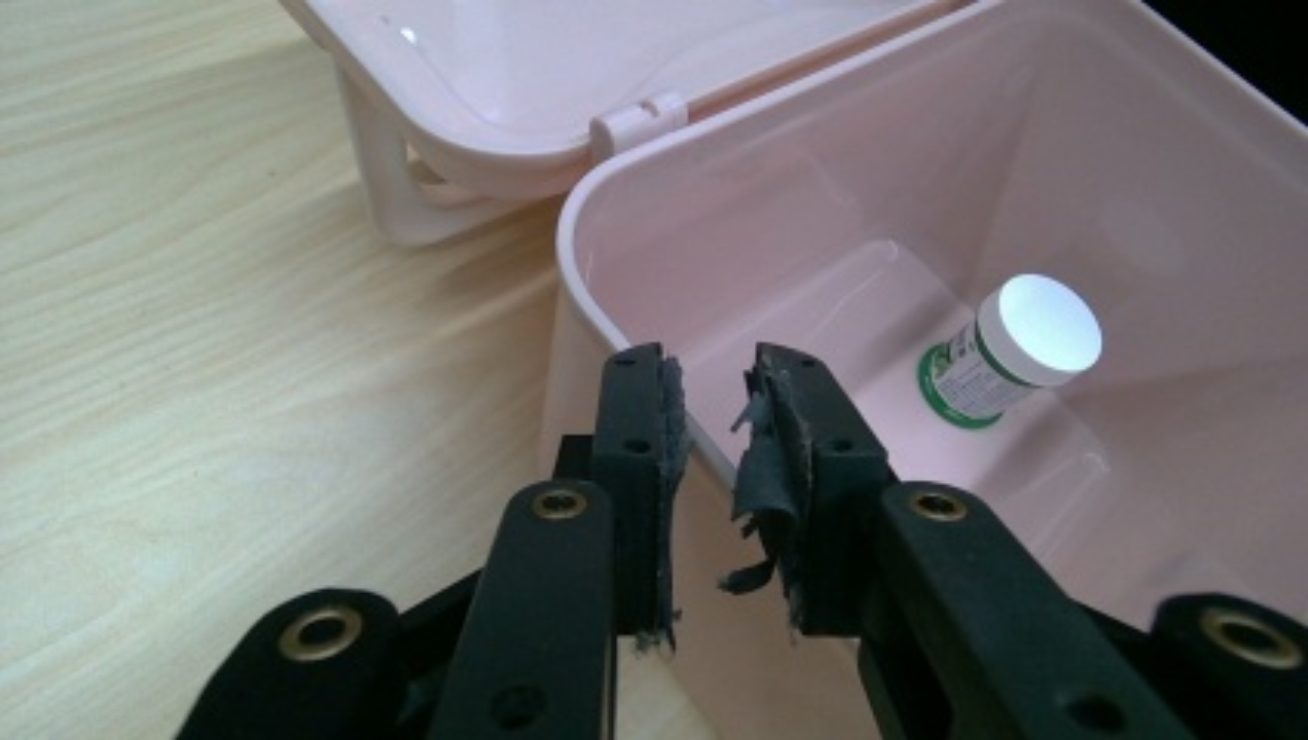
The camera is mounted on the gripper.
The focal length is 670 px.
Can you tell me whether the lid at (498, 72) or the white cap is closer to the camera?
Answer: The lid.
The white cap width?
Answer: 38 mm.
